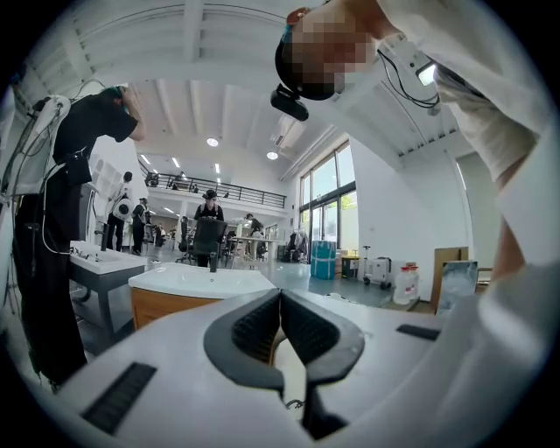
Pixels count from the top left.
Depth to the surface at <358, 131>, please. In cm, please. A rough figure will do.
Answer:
163 centimeters
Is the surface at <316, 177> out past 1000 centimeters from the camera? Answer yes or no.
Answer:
no
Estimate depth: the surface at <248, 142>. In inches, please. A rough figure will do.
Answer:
254 inches
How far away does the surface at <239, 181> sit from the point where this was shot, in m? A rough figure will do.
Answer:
7.16 meters
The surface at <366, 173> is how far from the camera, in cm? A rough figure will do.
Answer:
320 centimeters
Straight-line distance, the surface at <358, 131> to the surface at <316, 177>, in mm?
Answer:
4834 millimeters
